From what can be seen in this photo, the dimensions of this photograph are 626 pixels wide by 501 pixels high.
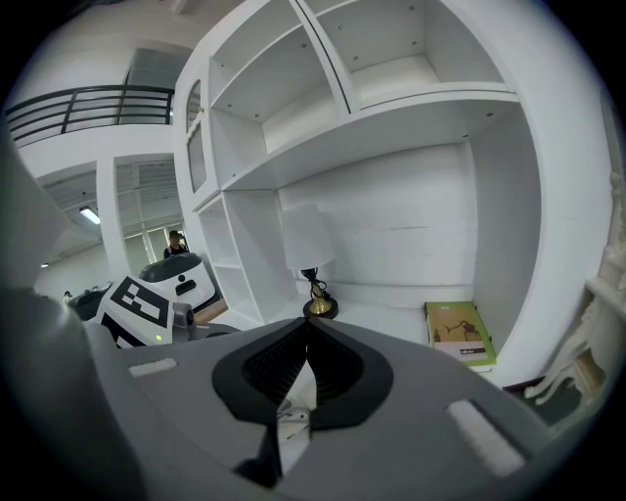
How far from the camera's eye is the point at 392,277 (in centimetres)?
45.8

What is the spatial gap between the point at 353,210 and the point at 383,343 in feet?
1.461

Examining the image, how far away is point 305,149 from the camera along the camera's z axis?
0.862 feet

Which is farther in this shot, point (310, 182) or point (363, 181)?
point (310, 182)

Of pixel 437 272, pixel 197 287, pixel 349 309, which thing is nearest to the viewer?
pixel 437 272

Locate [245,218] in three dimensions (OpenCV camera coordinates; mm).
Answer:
(-219, -100, 469)

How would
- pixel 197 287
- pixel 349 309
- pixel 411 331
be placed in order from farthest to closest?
pixel 197 287 → pixel 349 309 → pixel 411 331

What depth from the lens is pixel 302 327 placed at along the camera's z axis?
0.097 m

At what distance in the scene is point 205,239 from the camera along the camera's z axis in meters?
0.569

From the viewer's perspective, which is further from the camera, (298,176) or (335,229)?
(335,229)

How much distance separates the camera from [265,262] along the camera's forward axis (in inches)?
20.89

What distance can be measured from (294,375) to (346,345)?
0.055 m

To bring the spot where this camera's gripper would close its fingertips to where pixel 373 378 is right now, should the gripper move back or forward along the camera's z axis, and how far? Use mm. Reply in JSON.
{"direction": "back", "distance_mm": 62}

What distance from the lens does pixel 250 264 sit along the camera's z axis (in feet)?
1.565

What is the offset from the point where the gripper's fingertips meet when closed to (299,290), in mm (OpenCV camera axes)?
(-47, 139, 562)

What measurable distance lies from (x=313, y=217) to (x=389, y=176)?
0.257m

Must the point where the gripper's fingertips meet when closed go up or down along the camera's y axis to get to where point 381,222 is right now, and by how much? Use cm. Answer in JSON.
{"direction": "up", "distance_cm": 13.4}

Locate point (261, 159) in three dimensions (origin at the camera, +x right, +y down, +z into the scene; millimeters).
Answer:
(-107, -193, 283)

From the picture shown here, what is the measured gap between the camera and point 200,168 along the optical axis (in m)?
0.427

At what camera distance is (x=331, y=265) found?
572 mm

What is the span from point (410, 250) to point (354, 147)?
33.4 centimetres

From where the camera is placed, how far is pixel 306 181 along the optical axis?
517mm

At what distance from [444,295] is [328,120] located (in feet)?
2.211

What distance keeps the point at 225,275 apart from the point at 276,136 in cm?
64.8

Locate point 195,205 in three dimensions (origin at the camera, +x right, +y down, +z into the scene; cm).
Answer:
(-47.0, -17.2, 49.9)

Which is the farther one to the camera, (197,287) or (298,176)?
(197,287)

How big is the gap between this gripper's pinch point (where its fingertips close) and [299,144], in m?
0.275
